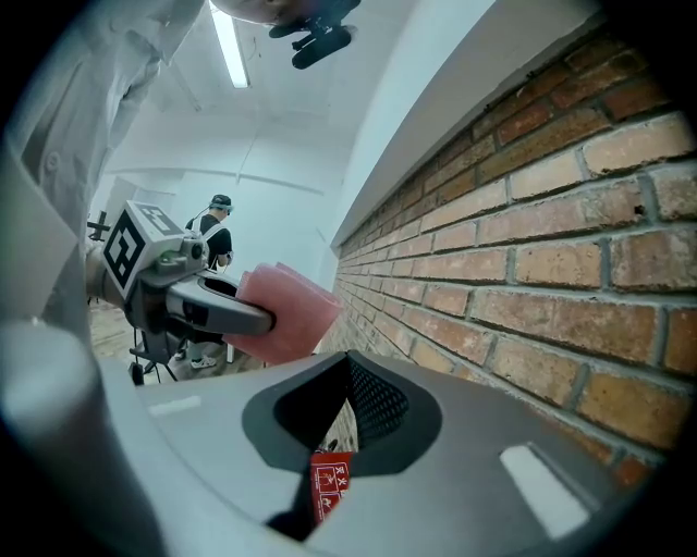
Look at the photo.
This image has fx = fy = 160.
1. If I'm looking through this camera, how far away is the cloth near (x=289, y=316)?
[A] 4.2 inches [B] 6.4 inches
B
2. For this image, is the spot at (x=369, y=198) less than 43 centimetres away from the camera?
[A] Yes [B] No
B
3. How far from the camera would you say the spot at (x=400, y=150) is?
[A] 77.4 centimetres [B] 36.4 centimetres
B
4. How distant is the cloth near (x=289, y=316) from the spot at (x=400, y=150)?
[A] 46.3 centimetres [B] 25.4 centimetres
A
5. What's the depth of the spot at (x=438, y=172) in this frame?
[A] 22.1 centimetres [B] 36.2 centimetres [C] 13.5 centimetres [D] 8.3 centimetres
B
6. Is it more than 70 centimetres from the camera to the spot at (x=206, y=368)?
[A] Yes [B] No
A
